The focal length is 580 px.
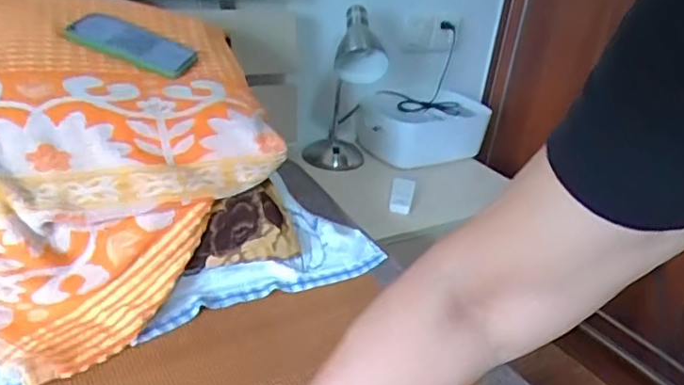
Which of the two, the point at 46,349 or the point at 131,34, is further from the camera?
the point at 131,34

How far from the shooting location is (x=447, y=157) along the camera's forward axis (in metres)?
1.33

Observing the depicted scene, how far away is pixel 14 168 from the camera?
627mm

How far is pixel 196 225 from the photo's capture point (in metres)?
0.72

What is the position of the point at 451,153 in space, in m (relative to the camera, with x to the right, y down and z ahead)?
(0.252, -0.089, 1.324)

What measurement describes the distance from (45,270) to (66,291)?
0.04 metres

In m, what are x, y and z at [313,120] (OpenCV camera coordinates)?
(-0.065, -0.161, 1.307)

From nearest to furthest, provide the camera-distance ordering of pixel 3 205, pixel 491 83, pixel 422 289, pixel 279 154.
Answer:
1. pixel 422 289
2. pixel 3 205
3. pixel 279 154
4. pixel 491 83

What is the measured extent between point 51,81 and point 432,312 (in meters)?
0.55

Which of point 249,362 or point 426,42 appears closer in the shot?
point 249,362

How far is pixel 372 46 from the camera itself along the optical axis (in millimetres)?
1133

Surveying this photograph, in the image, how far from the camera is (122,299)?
0.69m

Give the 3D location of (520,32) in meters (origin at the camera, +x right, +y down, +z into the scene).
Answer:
(0.461, -0.413, 1.487)

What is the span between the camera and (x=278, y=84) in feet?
3.63

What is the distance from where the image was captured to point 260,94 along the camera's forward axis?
1056 millimetres

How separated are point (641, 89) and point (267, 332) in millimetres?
515

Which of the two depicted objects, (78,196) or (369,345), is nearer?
(369,345)

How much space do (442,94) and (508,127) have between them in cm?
23.8

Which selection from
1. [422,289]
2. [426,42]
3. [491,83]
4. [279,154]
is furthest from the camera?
[491,83]

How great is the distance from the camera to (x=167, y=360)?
662 mm

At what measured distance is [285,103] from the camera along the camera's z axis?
1.16 metres

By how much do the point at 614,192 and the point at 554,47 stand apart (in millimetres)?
1222
